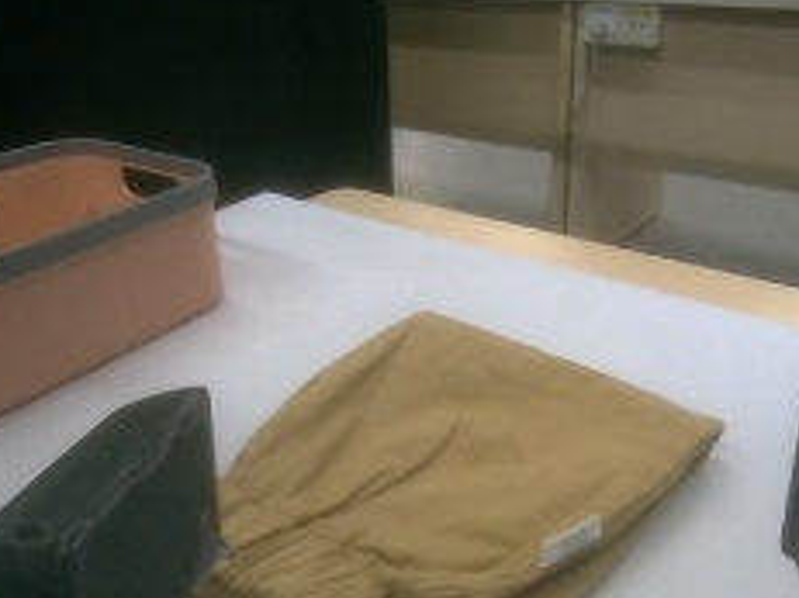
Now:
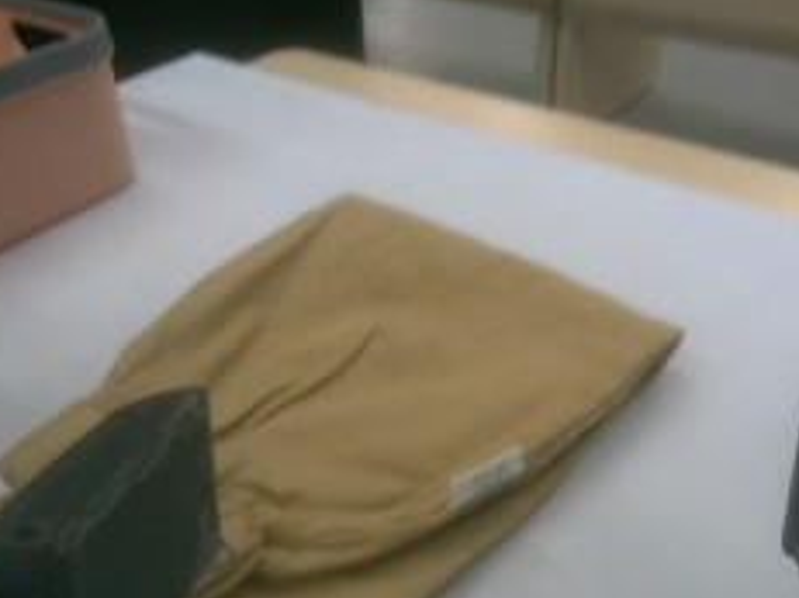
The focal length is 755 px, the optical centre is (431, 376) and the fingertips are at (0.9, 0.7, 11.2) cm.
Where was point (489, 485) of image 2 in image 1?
[574, 548]
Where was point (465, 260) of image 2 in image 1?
[529, 366]
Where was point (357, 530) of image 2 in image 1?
[463, 586]
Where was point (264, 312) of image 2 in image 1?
[360, 410]
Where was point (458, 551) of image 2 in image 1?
out of view
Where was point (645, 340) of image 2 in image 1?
[692, 430]
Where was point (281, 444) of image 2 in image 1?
[390, 517]
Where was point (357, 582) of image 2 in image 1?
out of view
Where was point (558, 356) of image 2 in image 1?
[618, 444]
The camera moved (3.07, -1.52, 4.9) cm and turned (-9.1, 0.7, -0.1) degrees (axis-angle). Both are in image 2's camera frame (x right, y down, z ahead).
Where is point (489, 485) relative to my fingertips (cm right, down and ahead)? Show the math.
In image 1: (574, 548)
Lens distortion: small
Without the rotation = (574, 548) rotated by (9.1, -0.7, 0.1) degrees = (561, 425)
Shift in x = 561 − 489 = 72 px
Pixels from centre = 561 − 431 = 130 px
Depth = (focal length × move right − pixels from centre × move ahead) / shift = (755 × 3.07 − 130 × 4.9) / 72 = (2317.85 − 637) / 72 = 1680.85 / 72 = 23.3 cm
Right of the camera = (x − centre x) × depth / focal length = (489 − 431) × 23.3 / 755 = 1.8 cm
Down from the camera = (y − centre y) × depth / focal length = (485 − 376) × 23.3 / 755 = 3.4 cm
From the fingertips = (right, down, depth) − fingertips = (1.8, 3.4, 23.3) − (0.9, 0.7, 11.2) = (0.9, 2.7, 12.1) cm
Between the fingers? no
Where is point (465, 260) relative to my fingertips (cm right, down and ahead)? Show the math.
In image 1: (529, 366)
Lens distortion: small
Without the rotation = (529, 366) rotated by (9.1, -0.7, 0.1) degrees = (521, 245)
Shift in x = 521 − 465 = 56 px
Pixels from centre = 521 − 431 = 90 px
Depth = (focal length × move right − pixels from centre × move ahead) / shift = (755 × 3.07 − 90 × 4.9) / 56 = (2317.85 − 441) / 56 = 1876.85 / 56 = 33.5 cm
Right of the camera = (x − centre x) × depth / focal length = (465 − 431) × 33.5 / 755 = 1.5 cm
Down from the camera = (y − centre y) × depth / focal length = (260 − 376) × 33.5 / 755 = -5.1 cm
From the fingertips = (right, down, depth) − fingertips = (1.5, -5.1, 33.5) − (0.9, 0.7, 11.2) = (0.6, -5.8, 22.3) cm
Between the fingers? no
